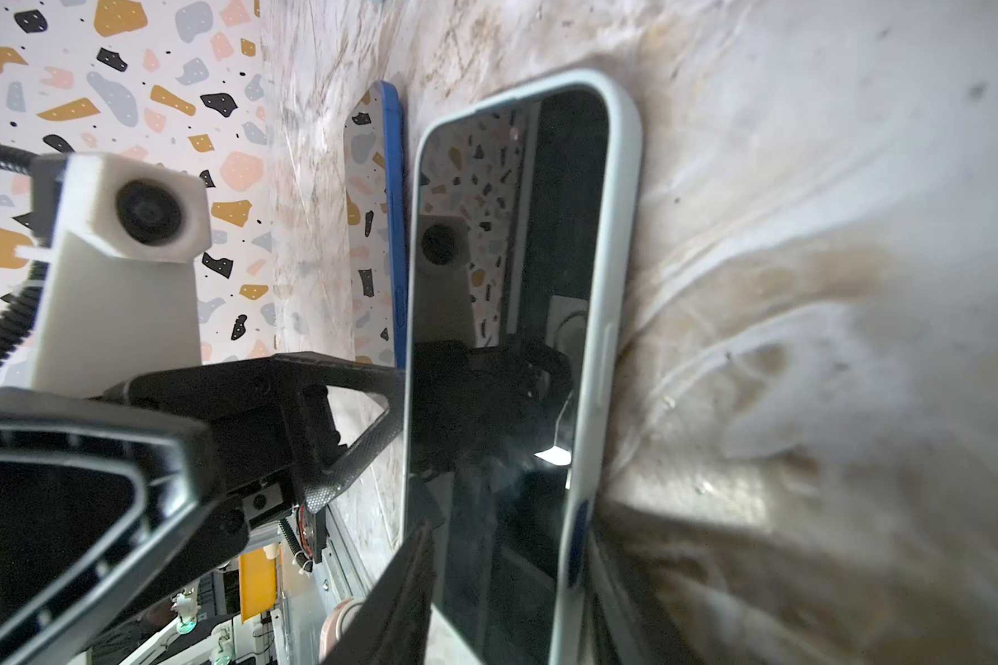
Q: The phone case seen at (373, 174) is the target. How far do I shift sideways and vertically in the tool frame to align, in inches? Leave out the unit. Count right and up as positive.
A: (-2.7, 2.7)
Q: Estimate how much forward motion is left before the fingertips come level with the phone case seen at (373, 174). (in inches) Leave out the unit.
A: 5.1
